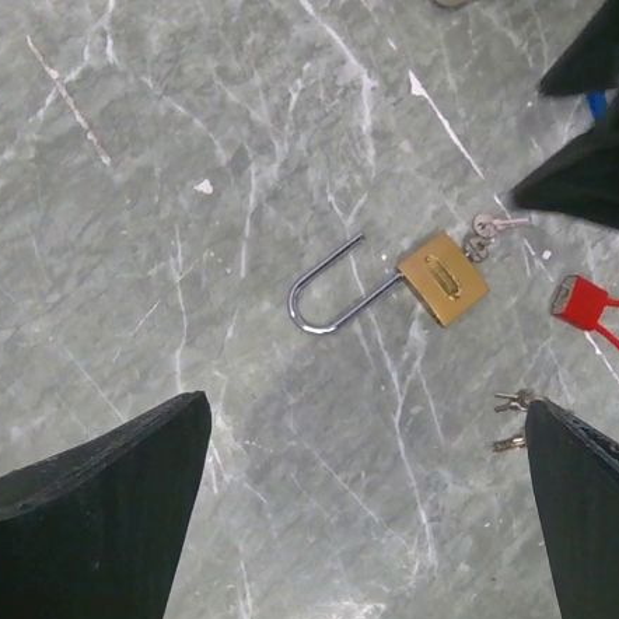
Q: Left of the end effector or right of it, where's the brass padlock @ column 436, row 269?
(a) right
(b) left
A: (a) right
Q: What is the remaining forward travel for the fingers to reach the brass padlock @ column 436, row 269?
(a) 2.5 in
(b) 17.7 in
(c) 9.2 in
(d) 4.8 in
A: (c) 9.2 in
